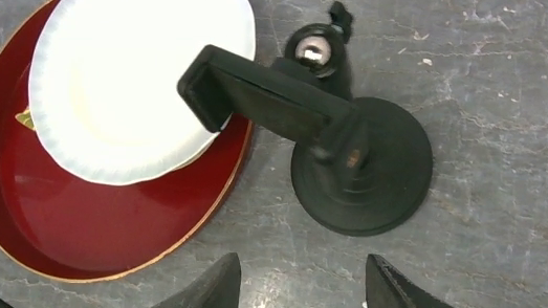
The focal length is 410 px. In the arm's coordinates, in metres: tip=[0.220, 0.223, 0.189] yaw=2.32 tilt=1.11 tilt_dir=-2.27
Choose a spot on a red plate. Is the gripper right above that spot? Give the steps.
Red plate: at (71, 228)
Where the gripper would land: (360, 282)
Offset right in the image ~ -0.268 m
Offset up in the image ~ 0.053 m
Image right, in the arm's axes = (cos(yaw), sin(yaw)) = (cos(2.32), sin(2.32)) = (-0.681, 0.732)
Image up, in the arm's axes = (-sin(yaw), cos(yaw)) = (-0.732, -0.681)
Move = offset right * image right + offset up * image up = -0.268 * (-0.681, 0.732) + 0.053 * (-0.732, -0.681) = (0.144, -0.232) m
Target = tip + move = (0.220, 0.223) + (0.144, -0.232) = (0.364, -0.009) m
Distance to move = sqrt(0.144**2 + (-0.232)**2) = 0.273 m
Lined up (within 0.02 m)? 0.273 >= 0.02, so no
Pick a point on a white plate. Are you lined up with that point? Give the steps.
White plate: at (117, 43)
Where the gripper would land: (360, 282)
Offset right in the image ~ -0.205 m
Offset up in the image ~ 0.213 m
Image right, in the arm's axes = (cos(yaw), sin(yaw)) = (cos(2.32), sin(2.32)) = (-0.681, 0.732)
Image up, in the arm's axes = (-sin(yaw), cos(yaw)) = (-0.732, -0.681)
Move = offset right * image right + offset up * image up = -0.205 * (-0.681, 0.732) + 0.213 * (-0.732, -0.681) = (-0.016, -0.295) m
Target = tip + move = (0.220, 0.223) + (-0.016, -0.295) = (0.204, -0.072) m
Distance to move = sqrt((-0.016)**2 + (-0.295)**2) = 0.295 m
Lined up (within 0.02 m)? 0.295 >= 0.02, so no
